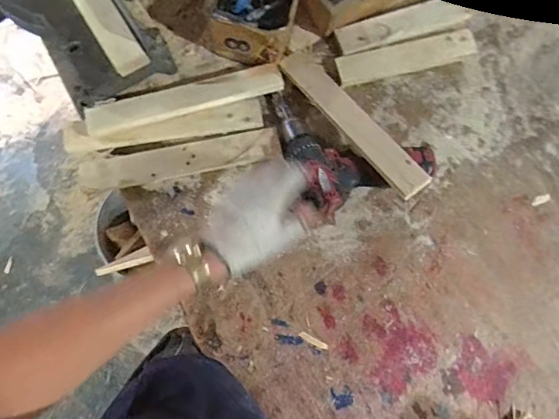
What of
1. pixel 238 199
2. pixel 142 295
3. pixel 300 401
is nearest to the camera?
pixel 142 295

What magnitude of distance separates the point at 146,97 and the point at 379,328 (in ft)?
1.531

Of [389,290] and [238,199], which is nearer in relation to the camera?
[238,199]

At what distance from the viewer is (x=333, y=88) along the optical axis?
64.7 centimetres

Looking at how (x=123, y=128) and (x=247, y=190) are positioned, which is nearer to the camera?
(x=247, y=190)

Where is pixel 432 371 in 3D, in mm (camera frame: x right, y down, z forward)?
(207, 220, 594)

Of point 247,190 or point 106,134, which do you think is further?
point 106,134

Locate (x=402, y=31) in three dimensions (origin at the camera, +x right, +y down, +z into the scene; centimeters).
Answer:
(19.1, -27.8, 68.3)

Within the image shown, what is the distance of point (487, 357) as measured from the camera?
0.598m

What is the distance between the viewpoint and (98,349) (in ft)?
1.298

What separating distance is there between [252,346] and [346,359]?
0.422ft

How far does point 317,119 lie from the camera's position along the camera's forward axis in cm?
66.8

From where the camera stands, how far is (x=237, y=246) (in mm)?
465

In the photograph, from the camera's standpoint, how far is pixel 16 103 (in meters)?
1.365

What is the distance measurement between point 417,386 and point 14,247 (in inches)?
48.26

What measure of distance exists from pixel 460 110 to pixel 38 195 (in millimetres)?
1216

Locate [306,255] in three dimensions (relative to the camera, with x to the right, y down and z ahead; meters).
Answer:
(0.038, 0.066, 0.626)

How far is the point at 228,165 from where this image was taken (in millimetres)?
638

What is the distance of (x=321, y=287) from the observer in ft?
2.022

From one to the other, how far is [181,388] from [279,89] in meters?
0.426

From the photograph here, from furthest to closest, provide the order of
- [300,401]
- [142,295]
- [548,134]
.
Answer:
1. [548,134]
2. [300,401]
3. [142,295]

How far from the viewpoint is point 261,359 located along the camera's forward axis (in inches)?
23.39

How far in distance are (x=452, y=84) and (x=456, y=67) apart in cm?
3.6
